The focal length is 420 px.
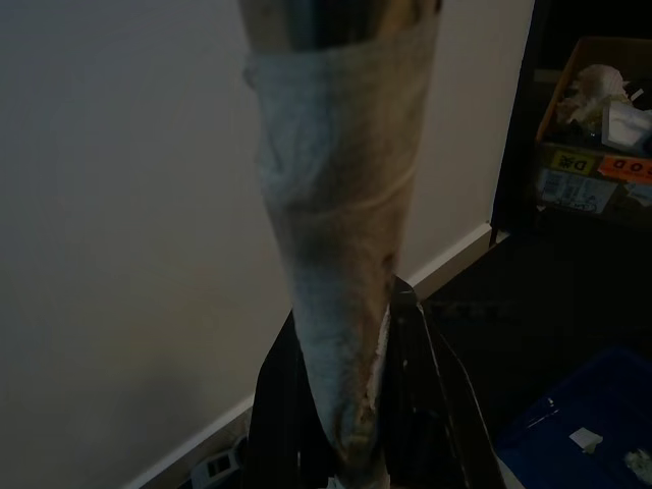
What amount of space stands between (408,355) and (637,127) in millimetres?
1001

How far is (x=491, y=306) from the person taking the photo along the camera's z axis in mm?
821

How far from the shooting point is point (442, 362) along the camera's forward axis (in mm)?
70

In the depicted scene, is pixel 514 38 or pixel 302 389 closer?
pixel 302 389

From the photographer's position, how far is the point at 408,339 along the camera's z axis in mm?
72

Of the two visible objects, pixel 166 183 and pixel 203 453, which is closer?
pixel 166 183

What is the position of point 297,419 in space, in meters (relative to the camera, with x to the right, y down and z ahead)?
(-0.004, 0.026, 0.061)

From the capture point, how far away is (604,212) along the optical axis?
883 mm

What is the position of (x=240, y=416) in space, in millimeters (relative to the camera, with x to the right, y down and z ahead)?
(-146, 294, 694)

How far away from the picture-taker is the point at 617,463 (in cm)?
62.1

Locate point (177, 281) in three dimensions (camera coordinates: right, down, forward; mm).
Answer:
(-167, 46, 463)

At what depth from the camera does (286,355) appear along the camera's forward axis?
71 mm

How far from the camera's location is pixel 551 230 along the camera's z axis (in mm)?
915

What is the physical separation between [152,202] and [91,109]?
98 mm

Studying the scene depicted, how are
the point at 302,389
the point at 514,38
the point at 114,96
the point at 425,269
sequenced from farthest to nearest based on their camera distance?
the point at 425,269 → the point at 514,38 → the point at 114,96 → the point at 302,389

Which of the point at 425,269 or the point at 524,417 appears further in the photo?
the point at 425,269

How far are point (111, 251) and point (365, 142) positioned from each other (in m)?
0.40

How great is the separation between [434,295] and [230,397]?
0.45 metres

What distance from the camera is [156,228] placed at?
41.2 centimetres

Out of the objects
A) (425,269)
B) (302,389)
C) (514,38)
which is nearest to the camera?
(302,389)

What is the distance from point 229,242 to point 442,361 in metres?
0.43

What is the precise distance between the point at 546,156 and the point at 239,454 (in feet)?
2.71

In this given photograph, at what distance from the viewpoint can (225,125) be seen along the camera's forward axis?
39.3 cm
